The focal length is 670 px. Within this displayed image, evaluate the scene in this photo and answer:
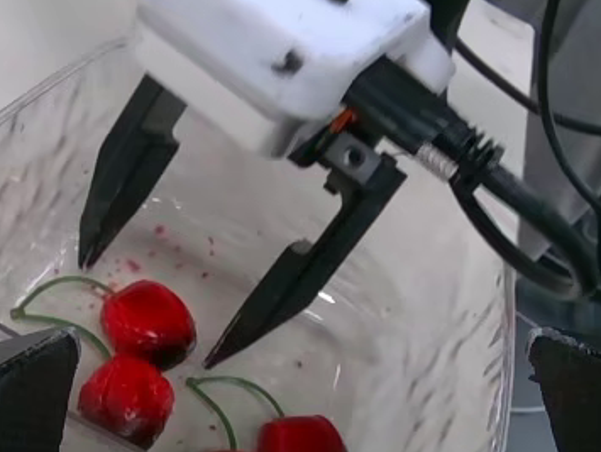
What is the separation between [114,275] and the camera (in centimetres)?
24.1

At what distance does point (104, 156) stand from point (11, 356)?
0.141m

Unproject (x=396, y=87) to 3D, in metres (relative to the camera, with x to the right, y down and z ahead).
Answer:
(0.018, -0.026, 0.134)

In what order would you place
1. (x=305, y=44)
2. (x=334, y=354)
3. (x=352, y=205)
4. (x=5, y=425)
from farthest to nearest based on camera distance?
(x=334, y=354) → (x=352, y=205) → (x=305, y=44) → (x=5, y=425)

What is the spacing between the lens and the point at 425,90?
137 mm

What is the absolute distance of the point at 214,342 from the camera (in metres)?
0.234

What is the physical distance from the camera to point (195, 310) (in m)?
0.244

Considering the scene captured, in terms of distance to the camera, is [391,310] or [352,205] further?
[391,310]

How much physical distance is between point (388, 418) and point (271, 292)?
7.2cm

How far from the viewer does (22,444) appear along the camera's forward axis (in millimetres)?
73

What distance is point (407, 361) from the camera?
0.260 m

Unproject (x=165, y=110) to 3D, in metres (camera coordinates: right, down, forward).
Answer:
(-0.041, -0.034, 0.205)

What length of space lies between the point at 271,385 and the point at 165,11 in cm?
14.6

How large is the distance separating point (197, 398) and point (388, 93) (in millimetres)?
128

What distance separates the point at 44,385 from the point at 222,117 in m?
0.065

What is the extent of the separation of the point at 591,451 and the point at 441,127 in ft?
0.231

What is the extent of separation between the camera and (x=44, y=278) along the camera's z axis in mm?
225

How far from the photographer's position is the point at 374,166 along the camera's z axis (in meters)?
0.167

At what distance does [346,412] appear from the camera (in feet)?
0.773

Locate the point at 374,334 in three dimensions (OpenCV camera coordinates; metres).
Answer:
(0.030, 0.044, 0.269)

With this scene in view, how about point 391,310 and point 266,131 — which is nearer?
point 266,131

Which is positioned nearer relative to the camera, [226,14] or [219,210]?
[226,14]

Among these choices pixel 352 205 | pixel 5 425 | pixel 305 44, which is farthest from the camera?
pixel 352 205
